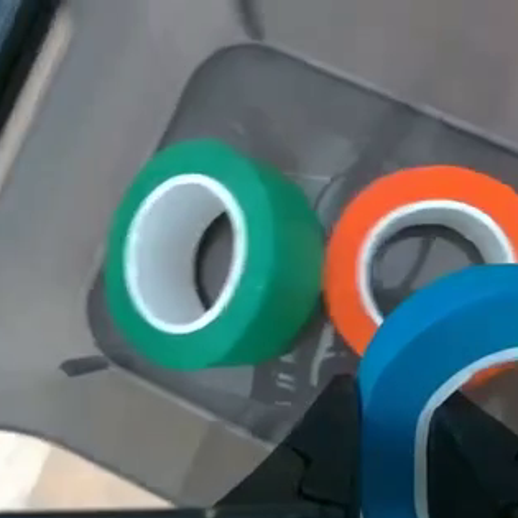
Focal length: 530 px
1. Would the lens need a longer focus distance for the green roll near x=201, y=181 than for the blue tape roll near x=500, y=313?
Yes.
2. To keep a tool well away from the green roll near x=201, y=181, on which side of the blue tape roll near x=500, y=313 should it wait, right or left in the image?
Right.
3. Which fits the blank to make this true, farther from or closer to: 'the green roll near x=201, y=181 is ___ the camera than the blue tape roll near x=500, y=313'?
Farther from.
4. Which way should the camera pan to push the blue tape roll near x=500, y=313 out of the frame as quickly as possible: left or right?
Left.
